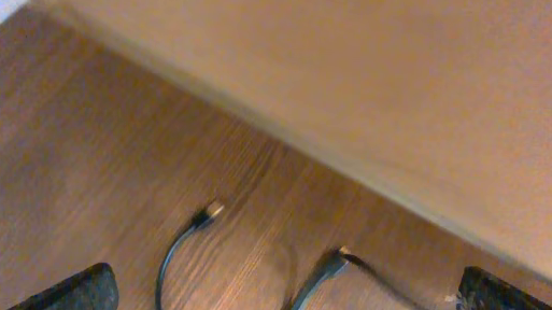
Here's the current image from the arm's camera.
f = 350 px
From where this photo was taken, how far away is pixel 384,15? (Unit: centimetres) I'd say 17.4 cm.
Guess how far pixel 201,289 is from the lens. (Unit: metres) Pixel 201,289 sits about 0.313 m away.
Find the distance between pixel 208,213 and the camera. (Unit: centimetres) Estimated at 34.2 cm.
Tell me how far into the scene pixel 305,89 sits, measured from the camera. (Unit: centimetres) Approximately 27.7 cm.
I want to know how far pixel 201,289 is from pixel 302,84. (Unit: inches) 7.9 in
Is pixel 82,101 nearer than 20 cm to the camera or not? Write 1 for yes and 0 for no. 0
